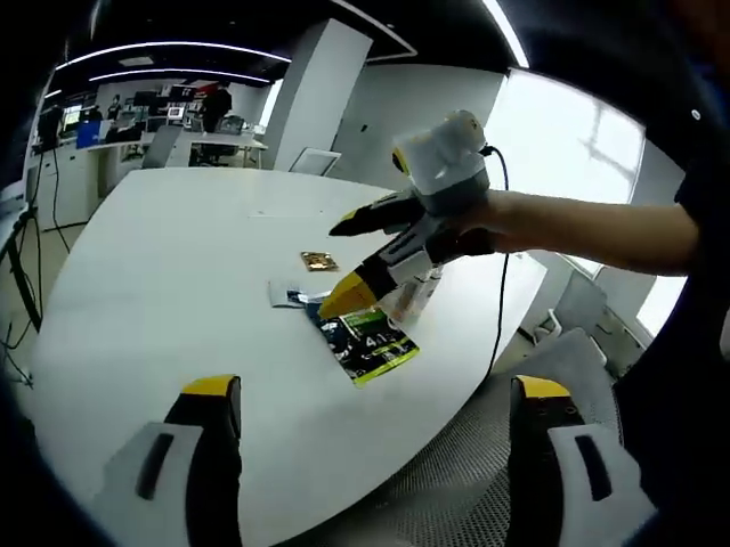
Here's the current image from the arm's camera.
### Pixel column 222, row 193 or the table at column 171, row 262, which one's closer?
the table at column 171, row 262

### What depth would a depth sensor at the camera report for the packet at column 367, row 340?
31.7 cm

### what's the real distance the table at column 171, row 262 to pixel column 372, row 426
37.8 cm

